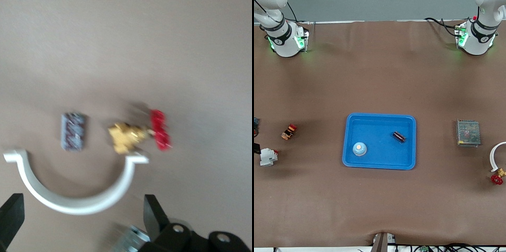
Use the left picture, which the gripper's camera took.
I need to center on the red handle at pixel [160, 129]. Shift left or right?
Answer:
Looks like right.
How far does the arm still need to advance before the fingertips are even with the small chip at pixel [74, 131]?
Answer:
Roughly 10.6 cm.
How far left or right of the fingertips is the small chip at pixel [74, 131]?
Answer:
Approximately 1.9 cm left.
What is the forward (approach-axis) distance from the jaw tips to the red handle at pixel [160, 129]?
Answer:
Roughly 8.2 cm.
